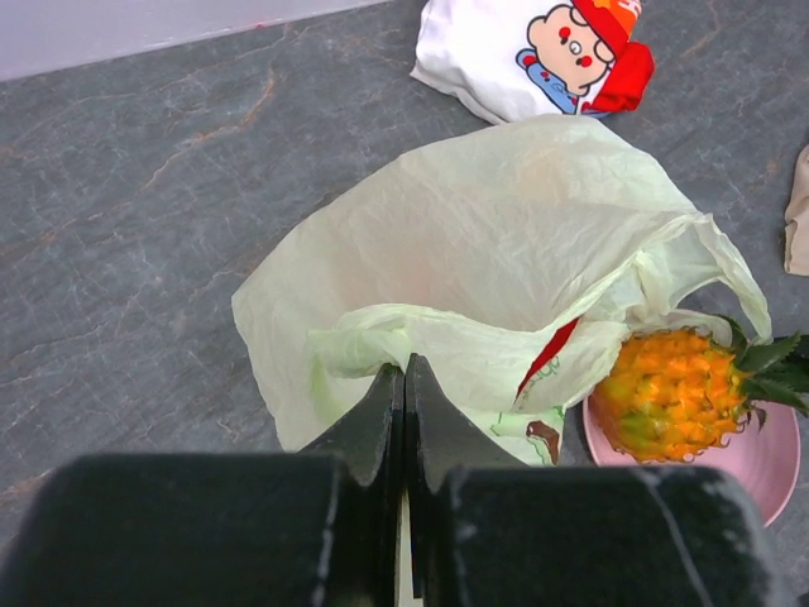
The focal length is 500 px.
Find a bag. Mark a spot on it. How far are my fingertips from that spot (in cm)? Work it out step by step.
Where the fingertips would meet: pixel (406, 367), depth ≈ 14.9 cm
Bag: pixel (521, 60), depth ≈ 51.0 cm
Ahead = object depth - fingertip depth = 51.0 - 14.9 = 36.1 cm
Right of the fingertips ≈ 11.5 cm
Down from the fingertips ≈ -27.3 cm
Total distance = √(ahead² + right² + down²) = √(36.1² + 11.5² + (-27.3)²) = 46.7 cm
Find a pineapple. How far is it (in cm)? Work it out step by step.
Position in the image: (678, 392)
Edge pixels: (688, 329), (710, 446)
Size in pixels = √((710 - 688)² + (446 - 329)²) = 119 px
Real size ≈ 9.2 cm
Distance from the camera = focal length · real size / size in pixels = 500 · 9.2 / 119 = 38.7 cm
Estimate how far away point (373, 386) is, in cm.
11.5
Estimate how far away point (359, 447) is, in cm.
8.1
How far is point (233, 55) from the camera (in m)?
0.515
